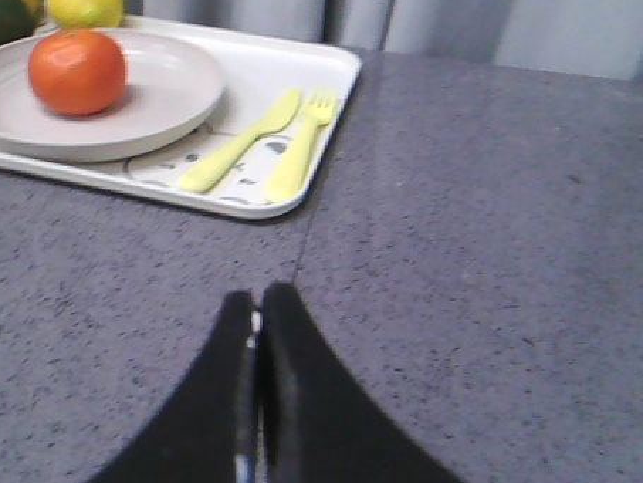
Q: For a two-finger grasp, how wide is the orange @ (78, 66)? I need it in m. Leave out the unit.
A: 0.07
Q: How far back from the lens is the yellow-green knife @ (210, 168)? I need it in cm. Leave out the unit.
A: 46
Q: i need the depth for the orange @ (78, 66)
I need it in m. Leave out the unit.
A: 0.49
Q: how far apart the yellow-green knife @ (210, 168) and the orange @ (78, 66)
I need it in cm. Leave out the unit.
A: 12
